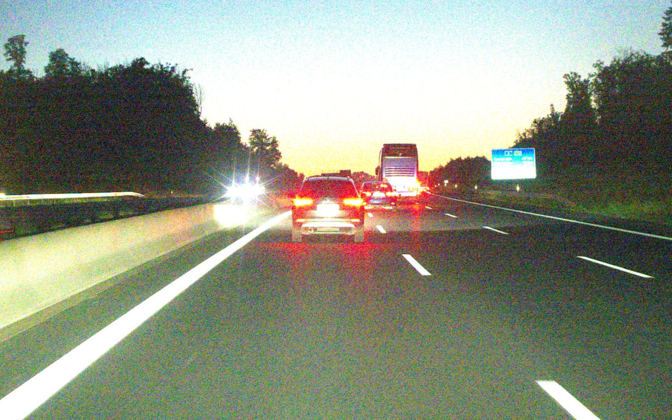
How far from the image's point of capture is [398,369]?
11.4 meters

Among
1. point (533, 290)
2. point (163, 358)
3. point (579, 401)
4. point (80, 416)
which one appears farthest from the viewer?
point (533, 290)

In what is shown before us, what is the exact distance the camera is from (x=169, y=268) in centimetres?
2379

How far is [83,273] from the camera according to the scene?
1831 cm

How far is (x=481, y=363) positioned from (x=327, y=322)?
353 centimetres

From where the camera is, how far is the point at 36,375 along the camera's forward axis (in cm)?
1076

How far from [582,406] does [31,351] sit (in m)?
5.15

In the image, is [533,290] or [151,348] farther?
[533,290]

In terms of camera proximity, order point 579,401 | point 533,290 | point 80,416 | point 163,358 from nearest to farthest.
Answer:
point 80,416, point 579,401, point 163,358, point 533,290

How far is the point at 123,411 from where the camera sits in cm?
918

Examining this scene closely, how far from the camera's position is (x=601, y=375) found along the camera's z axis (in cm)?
1125

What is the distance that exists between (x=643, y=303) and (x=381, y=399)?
8505mm

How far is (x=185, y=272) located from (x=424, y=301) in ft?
20.1

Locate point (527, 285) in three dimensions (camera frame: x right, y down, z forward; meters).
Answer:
(2.79, 1.09, 20.31)

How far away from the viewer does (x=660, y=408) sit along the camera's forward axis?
957 centimetres

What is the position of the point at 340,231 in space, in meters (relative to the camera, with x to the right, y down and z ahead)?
(0.10, 0.48, 31.46)

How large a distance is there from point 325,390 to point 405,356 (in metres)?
2.10

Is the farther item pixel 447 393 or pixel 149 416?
pixel 447 393

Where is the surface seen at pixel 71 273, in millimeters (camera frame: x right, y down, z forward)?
(-3361, 793, 17633)

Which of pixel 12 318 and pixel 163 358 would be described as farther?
pixel 12 318

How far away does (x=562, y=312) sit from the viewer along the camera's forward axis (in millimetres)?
16401

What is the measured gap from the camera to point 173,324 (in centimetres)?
1464

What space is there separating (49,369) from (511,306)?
746 cm
